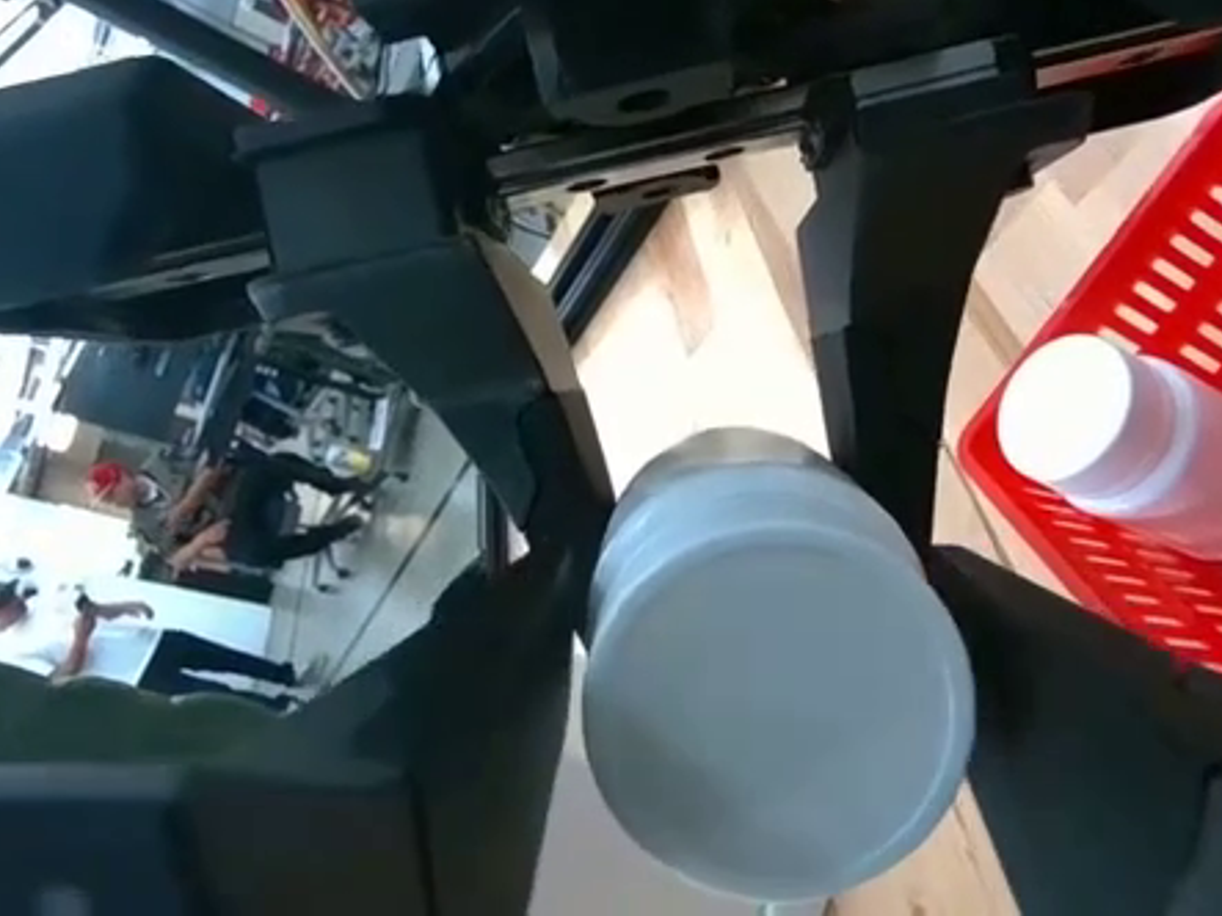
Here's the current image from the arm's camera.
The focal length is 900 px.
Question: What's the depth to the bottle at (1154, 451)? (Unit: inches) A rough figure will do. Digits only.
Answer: 8

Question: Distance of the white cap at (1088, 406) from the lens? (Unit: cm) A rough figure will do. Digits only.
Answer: 20

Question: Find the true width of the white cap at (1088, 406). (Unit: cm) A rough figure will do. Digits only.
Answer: 4

